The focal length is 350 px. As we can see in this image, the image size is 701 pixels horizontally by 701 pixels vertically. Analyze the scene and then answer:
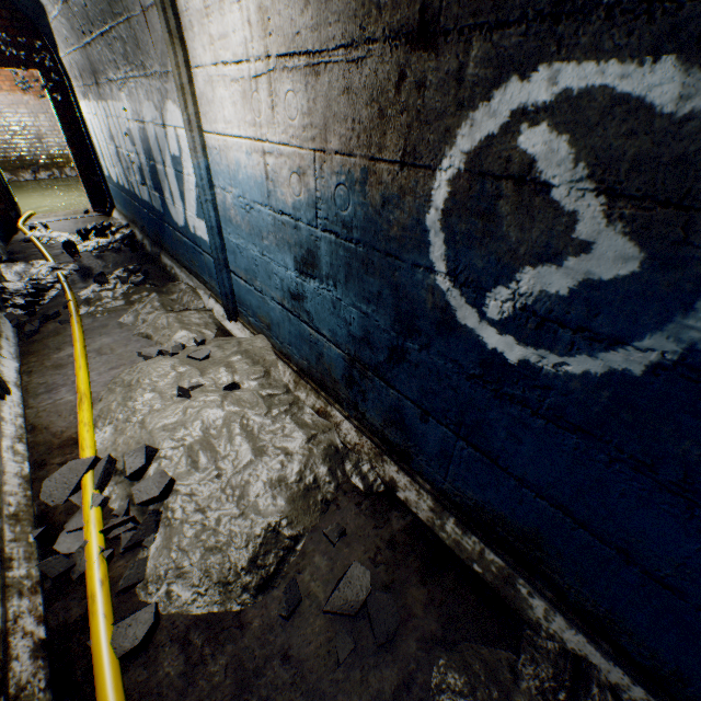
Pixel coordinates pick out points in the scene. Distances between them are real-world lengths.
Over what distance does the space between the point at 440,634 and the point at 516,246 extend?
1521 millimetres

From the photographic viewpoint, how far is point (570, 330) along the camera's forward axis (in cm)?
98

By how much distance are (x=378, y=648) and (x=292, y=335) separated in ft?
5.67

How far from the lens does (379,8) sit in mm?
1078

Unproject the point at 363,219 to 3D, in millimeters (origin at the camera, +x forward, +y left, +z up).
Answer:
(1472, -53, 550)

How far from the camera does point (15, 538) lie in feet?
5.31

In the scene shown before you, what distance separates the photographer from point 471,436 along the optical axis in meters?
1.44

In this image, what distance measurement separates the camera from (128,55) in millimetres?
2941

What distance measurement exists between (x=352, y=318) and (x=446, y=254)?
2.25ft

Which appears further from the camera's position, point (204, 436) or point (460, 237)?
point (204, 436)

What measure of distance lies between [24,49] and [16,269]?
3.78 meters

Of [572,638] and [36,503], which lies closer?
[572,638]

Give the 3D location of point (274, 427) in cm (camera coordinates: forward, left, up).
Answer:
(224, 49, -49)

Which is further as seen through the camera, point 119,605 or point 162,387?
point 162,387

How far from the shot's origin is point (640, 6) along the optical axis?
67 centimetres

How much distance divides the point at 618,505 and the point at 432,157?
1.22 meters

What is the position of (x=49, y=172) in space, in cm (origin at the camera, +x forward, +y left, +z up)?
(938, 804, 476)

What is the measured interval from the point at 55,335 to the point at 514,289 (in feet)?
12.6

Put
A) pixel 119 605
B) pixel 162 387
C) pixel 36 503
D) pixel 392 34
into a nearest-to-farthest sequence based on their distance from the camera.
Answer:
pixel 392 34
pixel 119 605
pixel 36 503
pixel 162 387

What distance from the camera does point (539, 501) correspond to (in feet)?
4.21

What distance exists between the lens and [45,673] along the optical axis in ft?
4.20

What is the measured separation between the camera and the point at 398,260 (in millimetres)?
1398

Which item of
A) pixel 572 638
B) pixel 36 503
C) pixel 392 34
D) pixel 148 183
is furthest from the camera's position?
pixel 148 183
